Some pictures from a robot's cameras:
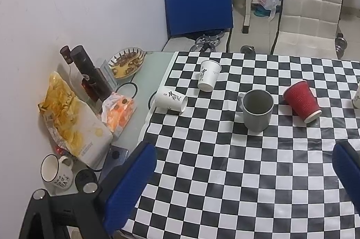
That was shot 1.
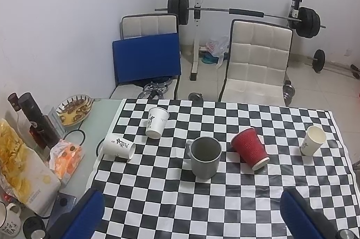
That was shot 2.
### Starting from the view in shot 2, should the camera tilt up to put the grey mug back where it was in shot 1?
no

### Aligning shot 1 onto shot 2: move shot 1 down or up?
down

